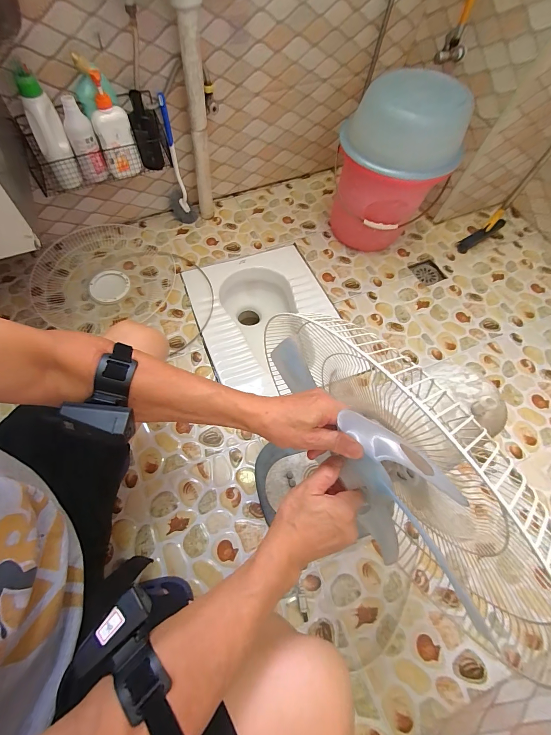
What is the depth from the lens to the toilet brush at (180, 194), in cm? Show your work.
Edge pixels: (157, 94), (194, 222)
Real size across the view: about 42.5 cm
Size in the image = sqrt((194 - 157)^2 + (222 - 94)^2) = 133 px
Focal length: about 310 px
Distance = focal length * real size / size in the image = 310 * 42.5 / 133 = 99.1 cm
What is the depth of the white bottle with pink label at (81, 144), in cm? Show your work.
Edge pixels: (64, 93), (98, 183)
Real size across the view: about 24.7 cm
Size in the image = sqrt((98 - 64)^2 + (183 - 93)^2) = 96 px
Distance = focal length * real size / size in the image = 310 * 24.7 / 96 = 79.8 cm
